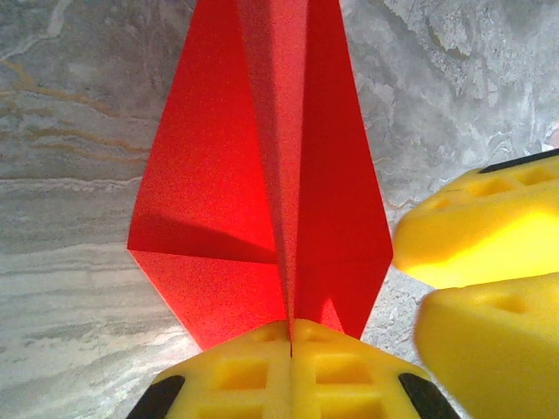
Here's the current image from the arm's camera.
Between the surface at <379, 101> and the surface at <8, 270>, the distance is 12.8 centimetres.
Between the surface at <8, 270> and the surface at <513, 175>, the object deeper in the scene is the surface at <513, 175>.
The depth of the surface at <379, 101> exceeds that of the surface at <330, 256> by 2.3 centimetres.
In the depth comparison of the surface at <467, 123> and the surface at <367, 48>, the closer one is the surface at <367, 48>.
